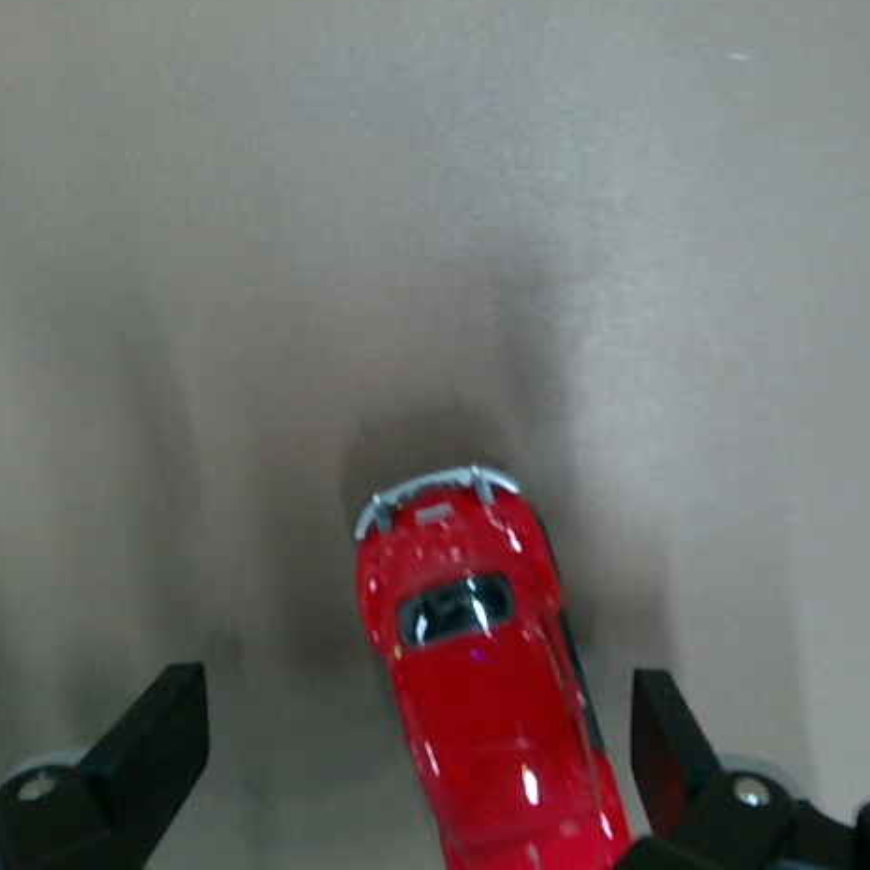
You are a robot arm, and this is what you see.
Measured against the claw, the red beetle toy near (489, 711) lies right.
